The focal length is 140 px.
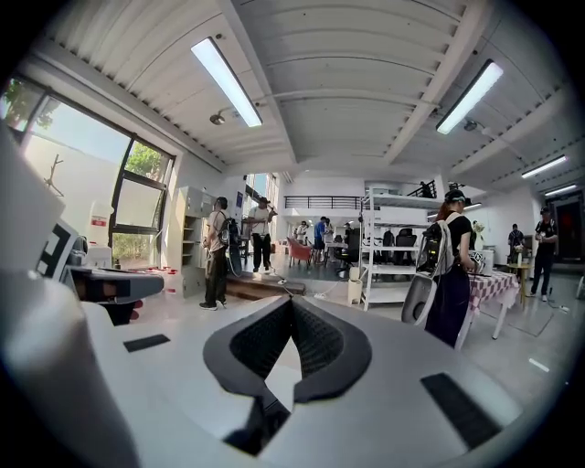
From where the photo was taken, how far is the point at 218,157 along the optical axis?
284.1cm

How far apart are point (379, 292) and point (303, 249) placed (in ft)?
6.948

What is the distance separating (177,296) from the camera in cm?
162.4

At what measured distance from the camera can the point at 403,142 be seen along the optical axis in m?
1.643

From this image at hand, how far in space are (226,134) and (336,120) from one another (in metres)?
1.917

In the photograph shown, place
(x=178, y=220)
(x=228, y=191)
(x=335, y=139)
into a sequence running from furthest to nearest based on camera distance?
(x=228, y=191) → (x=335, y=139) → (x=178, y=220)

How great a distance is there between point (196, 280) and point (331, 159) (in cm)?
348.5

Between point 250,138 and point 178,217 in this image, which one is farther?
point 250,138

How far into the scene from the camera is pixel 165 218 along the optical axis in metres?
1.950

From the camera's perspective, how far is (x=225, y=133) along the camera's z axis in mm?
2049

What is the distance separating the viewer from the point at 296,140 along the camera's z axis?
227.9 centimetres

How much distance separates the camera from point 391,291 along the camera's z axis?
2100 millimetres

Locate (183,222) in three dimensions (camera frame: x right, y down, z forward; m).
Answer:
(-1.725, -0.140, 1.840)

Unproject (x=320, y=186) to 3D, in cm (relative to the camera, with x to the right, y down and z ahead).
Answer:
(113.8, -189.5, 553.6)

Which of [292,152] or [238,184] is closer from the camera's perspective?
[292,152]

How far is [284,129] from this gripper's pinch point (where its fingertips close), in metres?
2.275

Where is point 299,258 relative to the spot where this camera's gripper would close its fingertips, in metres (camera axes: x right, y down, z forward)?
(0.178, 0.673, 3.591)

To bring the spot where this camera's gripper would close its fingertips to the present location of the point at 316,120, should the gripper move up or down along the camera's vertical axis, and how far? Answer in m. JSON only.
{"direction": "up", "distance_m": 1.747}

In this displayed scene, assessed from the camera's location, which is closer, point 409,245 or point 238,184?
point 409,245

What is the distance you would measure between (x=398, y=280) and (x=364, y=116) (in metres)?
3.066

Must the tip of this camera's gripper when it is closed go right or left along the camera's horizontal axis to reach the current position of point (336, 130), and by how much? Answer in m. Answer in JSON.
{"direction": "right", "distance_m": 0.730}

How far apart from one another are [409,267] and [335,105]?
292.4cm

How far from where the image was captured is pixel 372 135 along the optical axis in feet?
6.230

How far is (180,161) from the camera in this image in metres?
2.011

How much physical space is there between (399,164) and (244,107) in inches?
120.63

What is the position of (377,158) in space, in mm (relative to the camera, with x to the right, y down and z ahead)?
(1796, -1544, 2459)

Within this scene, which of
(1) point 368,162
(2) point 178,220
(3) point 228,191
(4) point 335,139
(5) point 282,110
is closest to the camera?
(5) point 282,110
